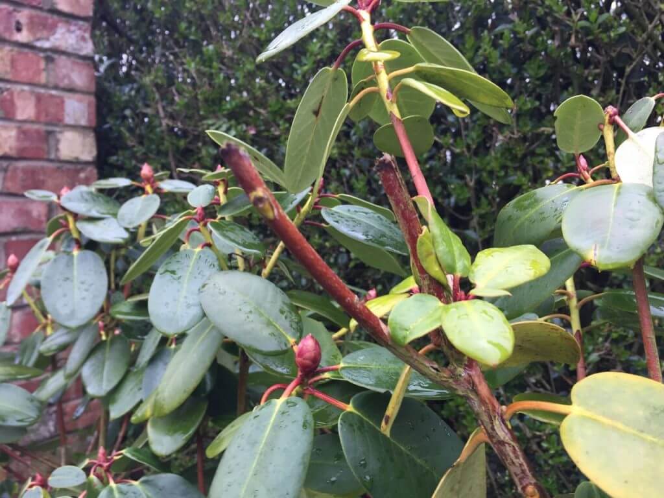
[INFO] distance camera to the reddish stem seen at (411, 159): 19 in.
